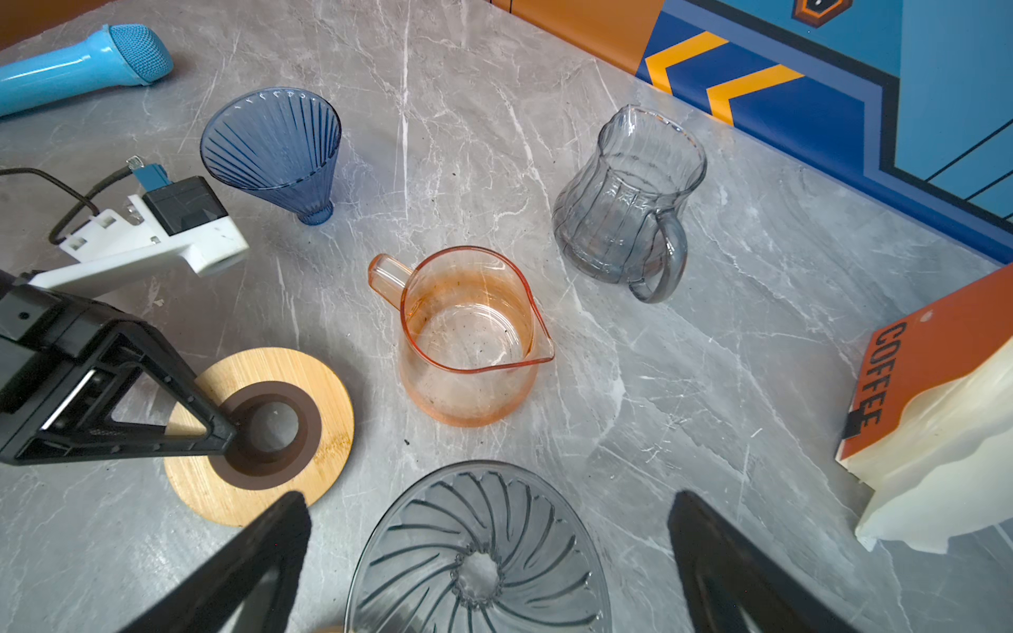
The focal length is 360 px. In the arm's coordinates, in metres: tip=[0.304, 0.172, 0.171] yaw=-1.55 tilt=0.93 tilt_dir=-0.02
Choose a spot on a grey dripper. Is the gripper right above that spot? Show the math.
Grey dripper: at (477, 547)
Where the gripper would land: (481, 503)
Error right in the picture ≈ 0.000 m
Error up in the picture ≈ -0.022 m
Picture right, in the arm's axes = (cos(yaw), sin(yaw)) = (cos(-1.55), sin(-1.55)) = (0.021, -1.000)
Picture up, in the arm's axes = (-sin(yaw), cos(yaw)) = (1.000, 0.021)
Move = error right × picture right + error up × picture up = 0.000 × (0.021, -1.000) + (-0.022) × (1.000, 0.021) = (-0.022, 0.000) m
Target = tip + move = (0.304, 0.172) + (-0.022, 0.000) = (0.282, 0.172) m
Distance to move = √((-0.022)² + 0.000²) = 0.022 m
Lined up (within 0.02 m)? 0.022 ≥ 0.02, so no
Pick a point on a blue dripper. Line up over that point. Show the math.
Blue dripper: at (273, 143)
Where the gripper would land: (481, 503)
Error right in the picture ≈ -0.165 m
Error up in the picture ≈ 0.238 m
Picture right, in the arm's axes = (cos(yaw), sin(yaw)) = (cos(-1.55), sin(-1.55)) = (0.021, -1.000)
Picture up, in the arm's axes = (-sin(yaw), cos(yaw)) = (1.000, 0.021)
Move = error right × picture right + error up × picture up = -0.165 × (0.021, -1.000) + 0.238 × (1.000, 0.021) = (0.235, 0.170) m
Target = tip + move = (0.304, 0.172) + (0.235, 0.170) = (0.539, 0.342) m
Distance to move = √(0.235² + 0.170²) = 0.290 m
Already lined up (within 0.02 m)? 0.290 ≥ 0.02, so no
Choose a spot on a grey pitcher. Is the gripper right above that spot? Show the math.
Grey pitcher: at (619, 209)
Where the gripper would land: (481, 503)
Error right in the picture ≈ 0.098 m
Error up in the picture ≈ 0.174 m
Picture right, in the arm's axes = (cos(yaw), sin(yaw)) = (cos(-1.55), sin(-1.55)) = (0.021, -1.000)
Picture up, in the arm's axes = (-sin(yaw), cos(yaw)) = (1.000, 0.021)
Move = error right × picture right + error up × picture up = 0.098 × (0.021, -1.000) + 0.174 × (1.000, 0.021) = (0.176, -0.094) m
Target = tip + move = (0.304, 0.172) + (0.176, -0.094) = (0.480, 0.078) m
Distance to move = √(0.176² + (-0.094)²) = 0.200 m
Lined up (within 0.02 m)? 0.200 ≥ 0.02, so no
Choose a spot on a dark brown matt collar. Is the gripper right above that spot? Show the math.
Dark brown matt collar: at (309, 433)
Where the gripper would land: (481, 503)
Error right in the picture ≈ -0.109 m
Error up in the picture ≈ 0.038 m
Picture right, in the arm's axes = (cos(yaw), sin(yaw)) = (cos(-1.55), sin(-1.55)) = (0.021, -1.000)
Picture up, in the arm's axes = (-sin(yaw), cos(yaw)) = (1.000, 0.021)
Move = error right × picture right + error up × picture up = -0.109 × (0.021, -1.000) + 0.038 × (1.000, 0.021) = (0.036, 0.110) m
Target = tip + move = (0.304, 0.172) + (0.036, 0.110) = (0.340, 0.282) m
Distance to move = √(0.036² + 0.110²) = 0.116 m
Lined up (within 0.02 m)? 0.116 ≥ 0.02, so no
